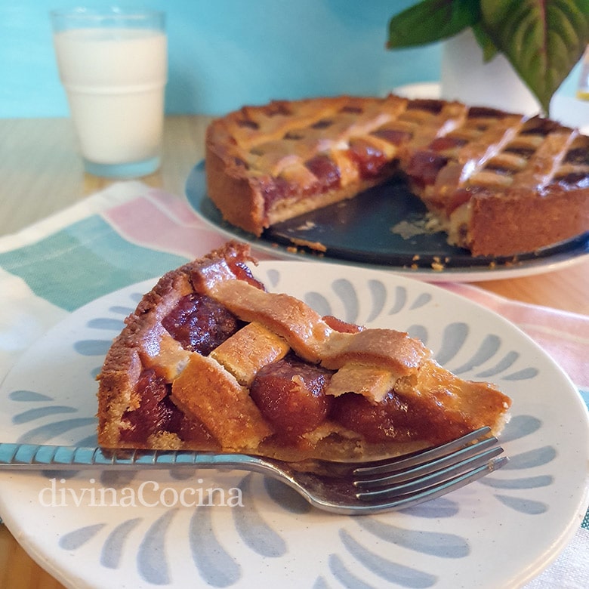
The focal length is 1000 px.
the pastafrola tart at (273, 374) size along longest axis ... 13.4cm.
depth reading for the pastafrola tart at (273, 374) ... 33.1cm.
